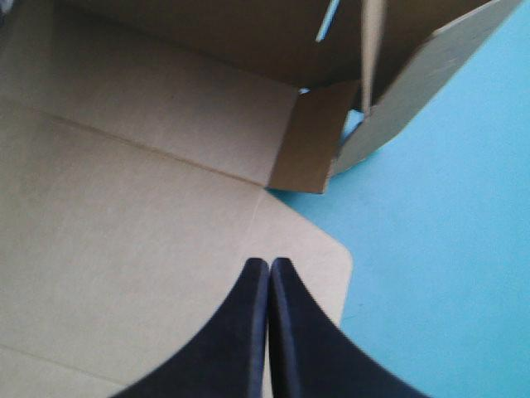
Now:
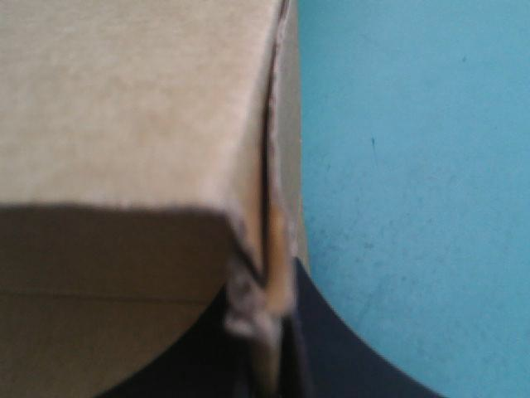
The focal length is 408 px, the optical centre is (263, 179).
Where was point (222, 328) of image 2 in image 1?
on the gripper
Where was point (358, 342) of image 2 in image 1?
on the gripper
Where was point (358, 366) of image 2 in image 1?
on the gripper
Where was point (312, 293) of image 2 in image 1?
on the gripper
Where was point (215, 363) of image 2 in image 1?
on the gripper
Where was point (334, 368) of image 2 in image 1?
on the gripper
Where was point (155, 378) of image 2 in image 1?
on the gripper
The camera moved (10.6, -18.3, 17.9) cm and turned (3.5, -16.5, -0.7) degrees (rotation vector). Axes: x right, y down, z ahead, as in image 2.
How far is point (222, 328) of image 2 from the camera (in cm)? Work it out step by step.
Match in image 1: it moves with the camera, so can't triangulate
Depth ≈ 8.1 cm
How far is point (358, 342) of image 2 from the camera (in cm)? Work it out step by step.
Match in image 1: it moves with the camera, so can't triangulate
Depth ≈ 7.8 cm
